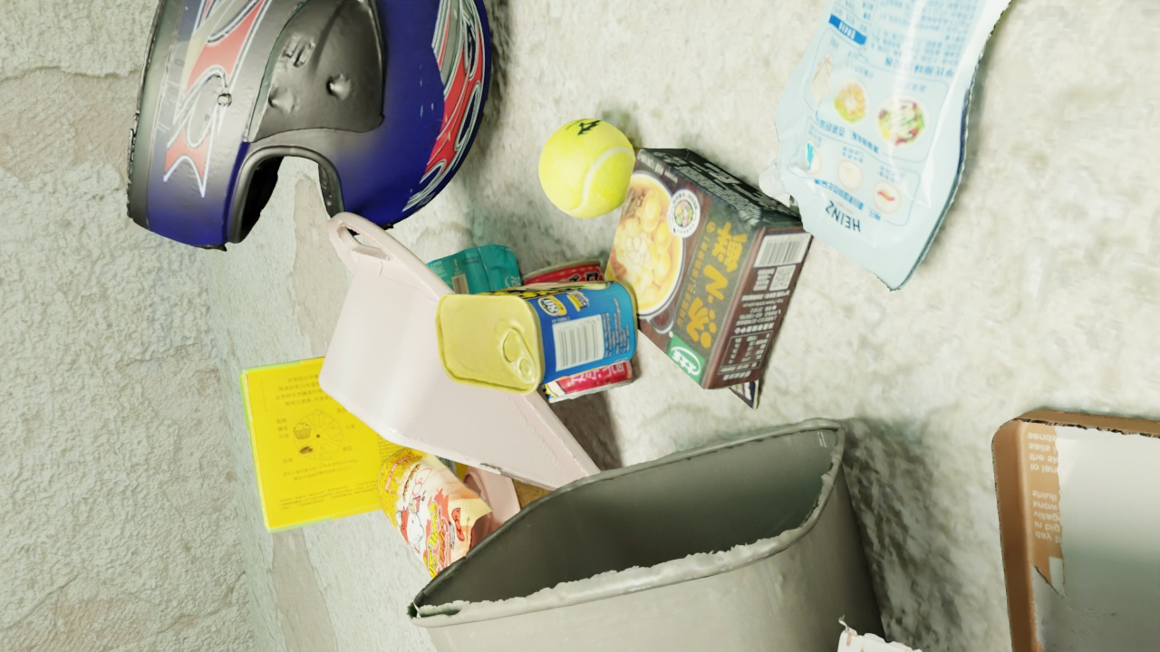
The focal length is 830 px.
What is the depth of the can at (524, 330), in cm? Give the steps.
Edges: (438, 349), (636, 326)
Actual size ≈ 12.3 cm
Size in the image = sqrt((636 - 438)^2 + (349 - 326)^2) = 199 px
Depth = focal length * actual size / size in the image = 830 * 12.3 / 199 = 51.3 cm
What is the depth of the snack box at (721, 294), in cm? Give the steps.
Edges: (739, 178), (676, 365)
Actual size ≈ 11.8 cm
Size in the image = sqrt((739 - 676)^2 + (365 - 178)^2) = 197 px
Depth = focal length * actual size / size in the image = 830 * 11.8 / 197 = 49.7 cm
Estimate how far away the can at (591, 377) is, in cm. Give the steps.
Edges: (555, 265), (590, 394)
Actual size ≈ 9.7 cm
Size in the image = sqrt((590 - 555)^2 + (394 - 265)^2) = 134 px
Depth = focal length * actual size / size in the image = 830 * 9.7 / 134 = 60.1 cm
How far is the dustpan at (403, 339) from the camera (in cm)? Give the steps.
Edges: (330, 220), (557, 488)
Actual size ≈ 27.8 cm
Size in the image = sqrt((557 - 330)^2 + (488 - 220)^2) = 351 px
Depth = focal length * actual size / size in the image = 830 * 27.8 / 351 = 65.7 cm
